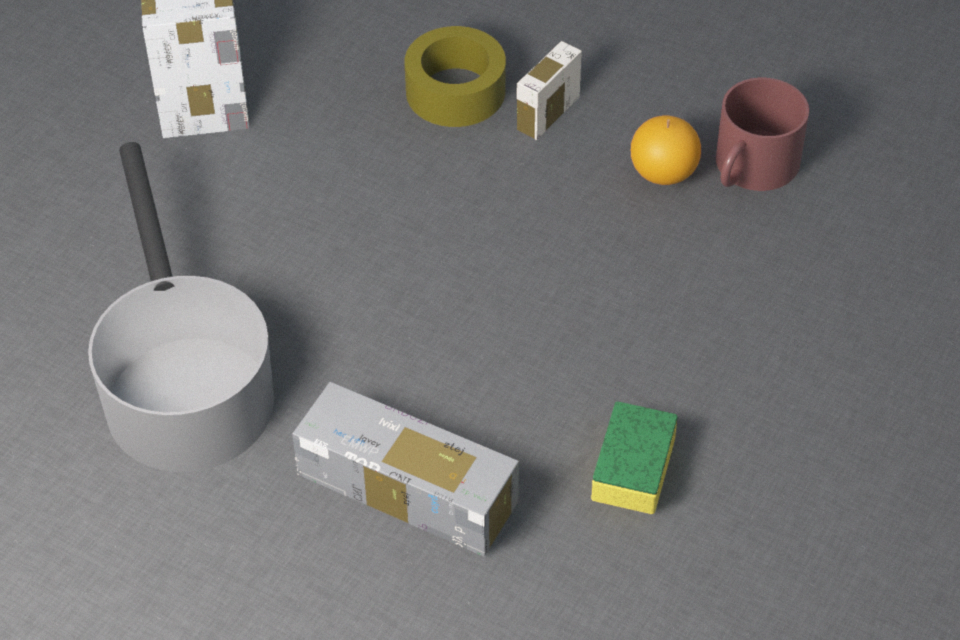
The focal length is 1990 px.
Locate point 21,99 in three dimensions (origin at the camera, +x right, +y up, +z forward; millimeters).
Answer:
(-516, 248, 2241)

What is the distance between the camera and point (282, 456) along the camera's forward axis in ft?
6.311

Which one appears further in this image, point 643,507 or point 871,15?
point 871,15

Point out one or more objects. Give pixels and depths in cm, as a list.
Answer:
- pot (179,357): 199.7 cm
- sponge (634,457): 187.3 cm

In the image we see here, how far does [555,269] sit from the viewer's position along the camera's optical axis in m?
2.074

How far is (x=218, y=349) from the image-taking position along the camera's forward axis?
6.573 feet

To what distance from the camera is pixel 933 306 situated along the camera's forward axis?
2.038 metres

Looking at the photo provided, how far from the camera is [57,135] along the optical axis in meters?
2.204

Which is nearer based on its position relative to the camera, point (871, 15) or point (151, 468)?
point (151, 468)

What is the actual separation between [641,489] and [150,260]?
532 mm

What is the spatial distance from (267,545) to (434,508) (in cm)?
16.4

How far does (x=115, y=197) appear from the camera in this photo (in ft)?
7.032

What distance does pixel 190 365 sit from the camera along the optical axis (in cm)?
199.1

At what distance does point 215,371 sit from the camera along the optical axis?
198.6cm

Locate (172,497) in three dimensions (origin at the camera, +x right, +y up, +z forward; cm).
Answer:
(-29.3, -16.9, 189.4)

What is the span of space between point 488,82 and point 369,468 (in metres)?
0.541

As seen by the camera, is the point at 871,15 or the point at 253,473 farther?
the point at 871,15

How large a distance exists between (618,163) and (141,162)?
518 millimetres
